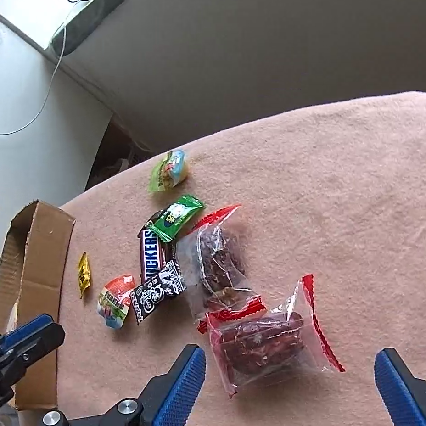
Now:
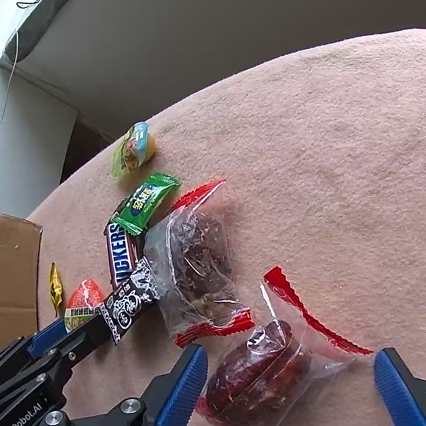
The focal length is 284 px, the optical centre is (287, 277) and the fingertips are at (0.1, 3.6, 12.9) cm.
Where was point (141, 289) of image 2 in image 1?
[165, 284]
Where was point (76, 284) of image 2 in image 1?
[104, 273]
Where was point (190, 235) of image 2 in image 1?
[216, 243]
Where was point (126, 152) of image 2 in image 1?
[163, 172]
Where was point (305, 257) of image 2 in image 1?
[292, 276]
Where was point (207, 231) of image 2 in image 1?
[228, 241]
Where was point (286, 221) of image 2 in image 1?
[282, 248]
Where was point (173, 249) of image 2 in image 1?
[203, 252]
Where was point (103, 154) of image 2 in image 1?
[141, 166]
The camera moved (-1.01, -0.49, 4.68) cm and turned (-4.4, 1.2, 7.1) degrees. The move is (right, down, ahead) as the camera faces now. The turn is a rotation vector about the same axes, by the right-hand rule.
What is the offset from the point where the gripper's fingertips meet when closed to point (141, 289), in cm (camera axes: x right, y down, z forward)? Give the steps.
Match in image 1: (165, 284)
Lens distortion: too large to triangulate
Depth ≈ 13.8 cm
Right of the camera ≈ -7.9 cm
Down from the camera ≈ 0.7 cm
From the fingertips = (right, down, depth) − fingertips = (-7.9, 0.7, 13.8) − (0.1, 3.6, 12.9) = (-8.0, -2.9, 0.9) cm
Is that point where the fingertips would close? no
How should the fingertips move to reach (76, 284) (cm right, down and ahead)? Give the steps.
Match in image 1: (104, 273)
Lens distortion: too large to triangulate
Depth ≈ 19.1 cm
Right of the camera ≈ -17.8 cm
Down from the camera ≈ 0.6 cm
From the fingertips = (right, down, depth) − fingertips = (-17.8, 0.6, 19.1) − (0.1, 3.6, 12.9) = (-17.9, -3.0, 6.2) cm
Is that point where the fingertips would close? no
